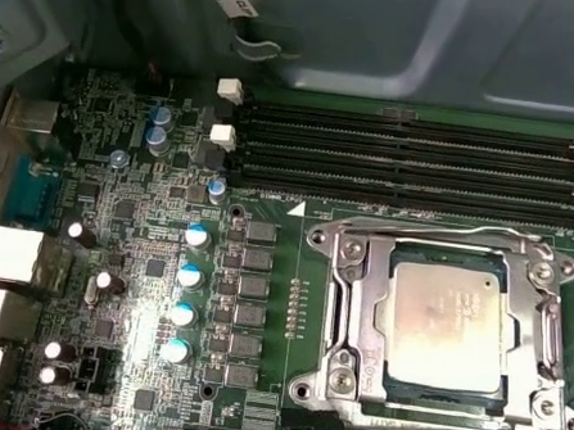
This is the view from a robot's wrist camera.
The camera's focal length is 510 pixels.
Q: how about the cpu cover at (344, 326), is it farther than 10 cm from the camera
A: Yes
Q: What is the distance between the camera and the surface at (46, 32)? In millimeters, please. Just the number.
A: 151
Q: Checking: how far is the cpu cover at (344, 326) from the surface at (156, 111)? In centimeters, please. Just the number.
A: 10.9
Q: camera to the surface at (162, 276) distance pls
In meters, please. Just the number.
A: 0.186
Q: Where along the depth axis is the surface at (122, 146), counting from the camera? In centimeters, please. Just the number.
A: 20.2
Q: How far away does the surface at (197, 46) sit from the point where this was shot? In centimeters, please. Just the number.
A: 19.6
